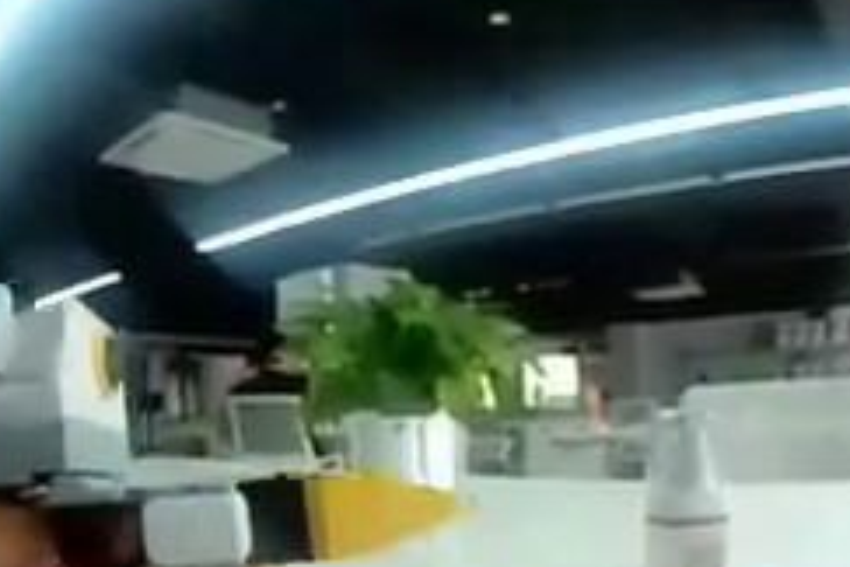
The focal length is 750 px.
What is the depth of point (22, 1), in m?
2.463
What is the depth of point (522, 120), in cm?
408.7
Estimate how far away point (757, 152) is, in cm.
449.5
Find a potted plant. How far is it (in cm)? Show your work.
Pixel: (397, 358)
Endpoints: (290, 323), (469, 412)
Size in pixels = sqrt((469 - 290)^2 + (412 - 323)^2) = 200 px
Actual size: about 28.5 cm
Depth = focal length * actual size / size in pixels = 750 * 28.5 / 200 = 106.9 cm
